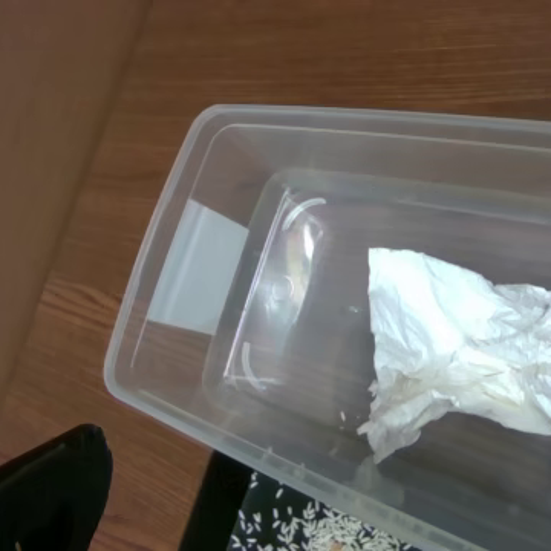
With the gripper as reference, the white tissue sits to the right.
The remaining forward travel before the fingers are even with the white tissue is 6 inches.
